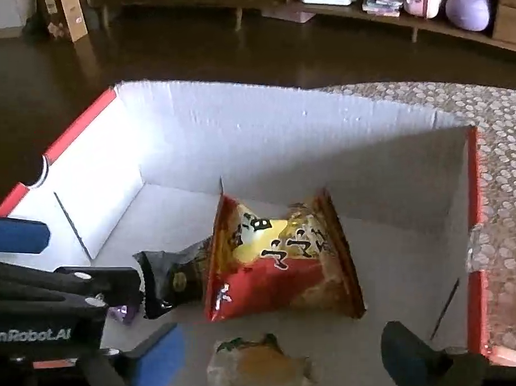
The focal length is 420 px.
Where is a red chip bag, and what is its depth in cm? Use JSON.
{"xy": [267, 263], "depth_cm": 24.4}
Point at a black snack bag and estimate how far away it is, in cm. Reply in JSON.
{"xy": [173, 276], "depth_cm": 28.1}
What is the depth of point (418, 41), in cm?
161.6
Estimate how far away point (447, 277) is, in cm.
24.7
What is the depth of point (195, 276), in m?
0.29
